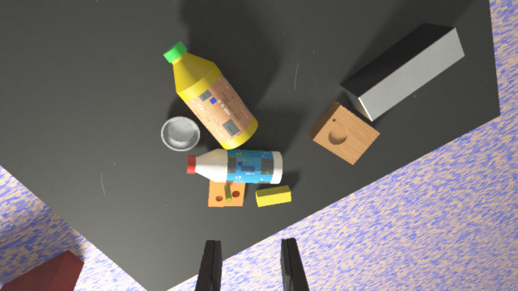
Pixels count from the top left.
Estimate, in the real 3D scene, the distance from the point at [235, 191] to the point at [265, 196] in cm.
5.8
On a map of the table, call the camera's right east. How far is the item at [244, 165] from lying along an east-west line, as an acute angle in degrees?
9
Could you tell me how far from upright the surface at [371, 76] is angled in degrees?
0
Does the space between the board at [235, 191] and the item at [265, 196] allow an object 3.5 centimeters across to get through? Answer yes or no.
no
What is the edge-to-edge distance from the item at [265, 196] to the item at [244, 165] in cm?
3.4
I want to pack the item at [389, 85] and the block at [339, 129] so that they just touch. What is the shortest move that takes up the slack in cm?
0.9
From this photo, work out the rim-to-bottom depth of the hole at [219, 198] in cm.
0.5
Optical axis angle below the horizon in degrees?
61
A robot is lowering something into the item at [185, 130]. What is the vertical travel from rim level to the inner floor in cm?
1.5
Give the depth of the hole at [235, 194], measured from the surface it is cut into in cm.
0.7
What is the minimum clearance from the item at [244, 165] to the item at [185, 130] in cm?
0.8
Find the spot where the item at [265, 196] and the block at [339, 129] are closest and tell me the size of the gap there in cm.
10.6
